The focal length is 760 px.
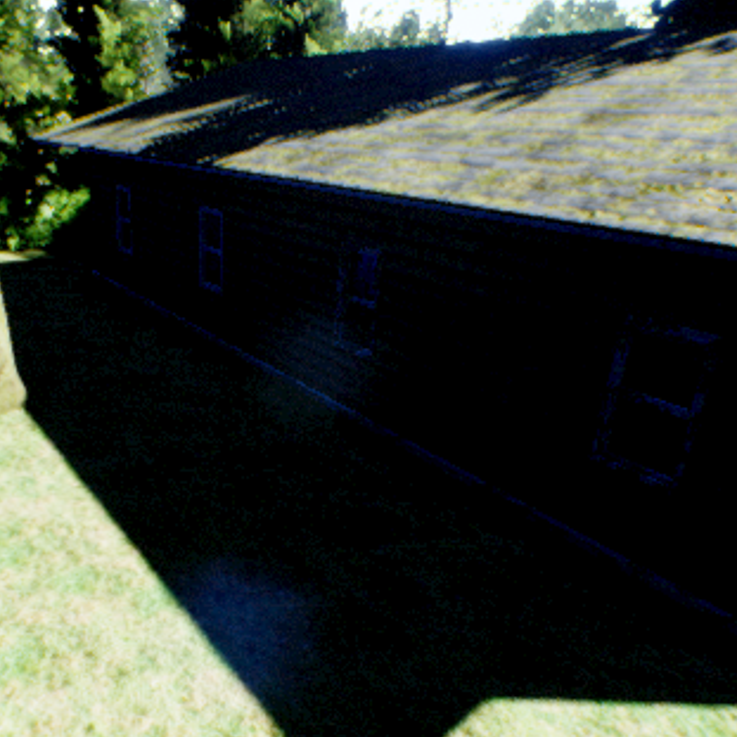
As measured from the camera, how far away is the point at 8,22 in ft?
80.6

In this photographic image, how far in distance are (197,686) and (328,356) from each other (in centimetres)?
729

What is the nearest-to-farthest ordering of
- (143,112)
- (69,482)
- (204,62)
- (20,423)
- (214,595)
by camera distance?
(214,595)
(69,482)
(20,423)
(143,112)
(204,62)

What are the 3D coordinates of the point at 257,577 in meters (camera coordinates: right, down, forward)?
(-1.17, 2.15, 7.46)

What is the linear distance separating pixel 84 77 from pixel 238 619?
83.3 feet

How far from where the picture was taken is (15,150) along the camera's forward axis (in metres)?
24.7

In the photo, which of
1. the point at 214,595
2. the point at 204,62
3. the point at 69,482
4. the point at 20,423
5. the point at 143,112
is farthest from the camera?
the point at 204,62

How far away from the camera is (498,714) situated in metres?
5.91

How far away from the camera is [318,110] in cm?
1417

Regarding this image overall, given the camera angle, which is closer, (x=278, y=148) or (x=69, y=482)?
(x=69, y=482)

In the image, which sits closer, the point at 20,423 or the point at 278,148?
the point at 20,423

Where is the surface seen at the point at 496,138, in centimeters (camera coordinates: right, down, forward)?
(143, -264, 982)

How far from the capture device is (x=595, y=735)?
19.1ft

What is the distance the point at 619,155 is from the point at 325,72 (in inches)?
442

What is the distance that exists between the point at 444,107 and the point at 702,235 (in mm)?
6627

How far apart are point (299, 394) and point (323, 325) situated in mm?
1393

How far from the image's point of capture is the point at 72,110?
28.5 meters

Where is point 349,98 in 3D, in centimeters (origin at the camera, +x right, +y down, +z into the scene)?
(-47, -468, 1447)

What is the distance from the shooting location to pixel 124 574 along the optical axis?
722 cm

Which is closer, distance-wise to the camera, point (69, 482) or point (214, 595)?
point (214, 595)

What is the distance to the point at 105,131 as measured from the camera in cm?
1818

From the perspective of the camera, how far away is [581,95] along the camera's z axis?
35.2ft

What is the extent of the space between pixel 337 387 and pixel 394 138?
3.75 metres
